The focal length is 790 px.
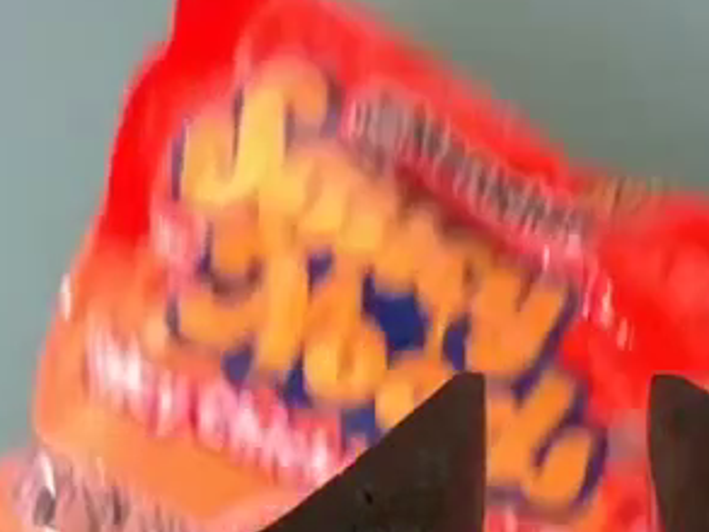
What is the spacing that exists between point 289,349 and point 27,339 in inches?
3.23

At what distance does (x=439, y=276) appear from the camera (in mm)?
112

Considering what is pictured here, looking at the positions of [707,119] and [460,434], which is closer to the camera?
[460,434]

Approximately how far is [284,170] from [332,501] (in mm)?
58

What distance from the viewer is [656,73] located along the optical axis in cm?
15.4

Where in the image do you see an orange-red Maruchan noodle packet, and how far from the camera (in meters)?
(371,334), 0.114 meters

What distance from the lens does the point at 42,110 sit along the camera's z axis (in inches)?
6.93

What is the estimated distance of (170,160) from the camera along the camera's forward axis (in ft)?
0.399

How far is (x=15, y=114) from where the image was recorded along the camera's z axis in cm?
17.7

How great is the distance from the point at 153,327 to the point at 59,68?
3.18 inches

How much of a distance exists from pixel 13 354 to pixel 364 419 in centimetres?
9.4

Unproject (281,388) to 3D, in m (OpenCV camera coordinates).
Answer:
(-0.010, 0.018, 0.116)

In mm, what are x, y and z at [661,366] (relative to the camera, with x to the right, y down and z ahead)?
(45, 15, 109)

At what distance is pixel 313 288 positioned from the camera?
0.115 meters

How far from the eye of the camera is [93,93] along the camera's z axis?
6.86 inches

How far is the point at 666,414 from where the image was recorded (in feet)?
0.294

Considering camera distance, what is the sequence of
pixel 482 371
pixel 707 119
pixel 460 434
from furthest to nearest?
pixel 707 119 > pixel 482 371 > pixel 460 434

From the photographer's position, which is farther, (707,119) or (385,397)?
(707,119)
